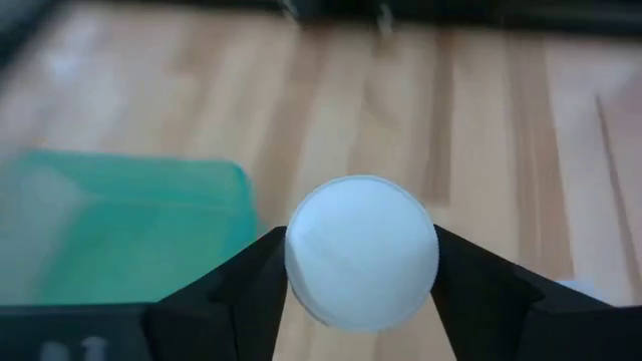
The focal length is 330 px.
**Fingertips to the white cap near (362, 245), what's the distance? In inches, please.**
About 0.6 in.

